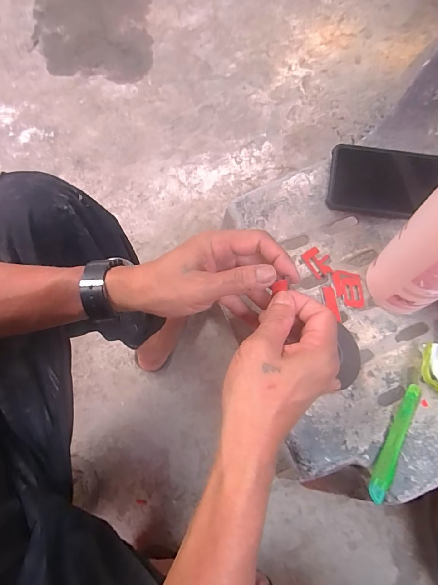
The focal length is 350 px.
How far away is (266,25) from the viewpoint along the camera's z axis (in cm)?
108.3

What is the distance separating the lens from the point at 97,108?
1.023m

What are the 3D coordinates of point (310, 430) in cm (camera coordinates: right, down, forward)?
(9.2, 13.9, 34.5)

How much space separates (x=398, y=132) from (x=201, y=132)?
25.28 inches

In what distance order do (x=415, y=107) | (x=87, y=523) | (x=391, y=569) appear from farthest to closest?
1. (x=391, y=569)
2. (x=415, y=107)
3. (x=87, y=523)

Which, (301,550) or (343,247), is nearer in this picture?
(343,247)

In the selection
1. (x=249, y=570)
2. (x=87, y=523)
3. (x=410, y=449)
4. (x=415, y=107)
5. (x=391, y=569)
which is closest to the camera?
(x=249, y=570)

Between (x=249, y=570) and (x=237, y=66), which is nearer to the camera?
(x=249, y=570)

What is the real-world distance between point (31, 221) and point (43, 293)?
0.283 ft

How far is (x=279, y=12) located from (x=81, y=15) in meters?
0.632

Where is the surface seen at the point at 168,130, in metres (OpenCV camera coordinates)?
(-0.144, -0.453, 0.992)

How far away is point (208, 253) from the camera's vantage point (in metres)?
0.291

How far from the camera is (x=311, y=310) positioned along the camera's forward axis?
0.280m

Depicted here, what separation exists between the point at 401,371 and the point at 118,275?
0.316 m

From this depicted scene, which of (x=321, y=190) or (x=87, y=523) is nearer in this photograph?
(x=87, y=523)

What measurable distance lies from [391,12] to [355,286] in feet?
3.778

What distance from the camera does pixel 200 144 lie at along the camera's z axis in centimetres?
96.0

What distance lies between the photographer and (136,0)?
1.167 meters

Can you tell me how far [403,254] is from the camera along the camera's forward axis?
0.346 m

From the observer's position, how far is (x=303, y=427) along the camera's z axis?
34.7cm

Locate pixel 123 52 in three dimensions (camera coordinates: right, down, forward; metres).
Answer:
(-0.303, -0.757, 1.124)

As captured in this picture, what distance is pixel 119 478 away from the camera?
0.690 metres

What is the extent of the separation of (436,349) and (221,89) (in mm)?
930
